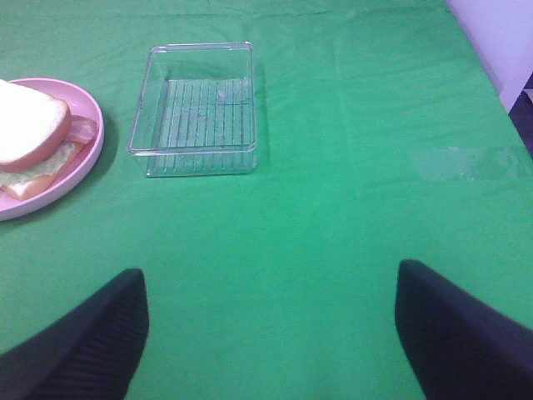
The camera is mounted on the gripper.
The straight-line distance between the gripper tips and the slice near (36, 120) is 16.2 in.
